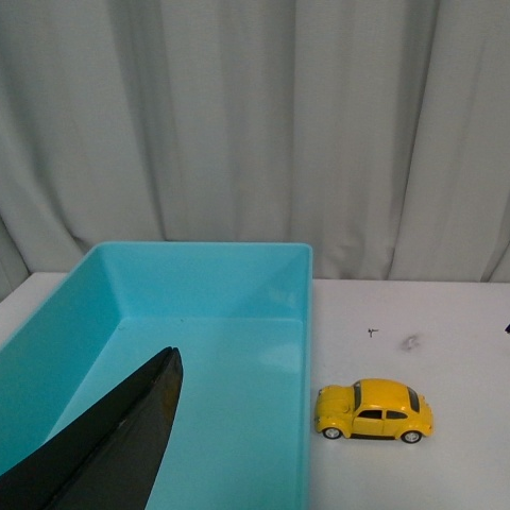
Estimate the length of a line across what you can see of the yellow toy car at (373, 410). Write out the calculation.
Real span ~ 5.0 cm
Edges: (373, 437), (375, 379)
Apparent span = sqrt((375 - 373)**2 + (437 - 379)**2) = 58 px
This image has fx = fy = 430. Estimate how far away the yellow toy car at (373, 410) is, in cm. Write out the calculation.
Depth = focal length * real span / apparent span = 430 * 5.0 / 58 = 37.1 cm
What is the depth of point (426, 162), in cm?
47.7
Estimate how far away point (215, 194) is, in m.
0.511
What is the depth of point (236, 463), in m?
0.355
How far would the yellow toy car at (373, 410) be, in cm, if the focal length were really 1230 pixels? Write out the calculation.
Depth = focal length * real span / apparent span = 1230 * 5.0 / 58 = 106.0 cm
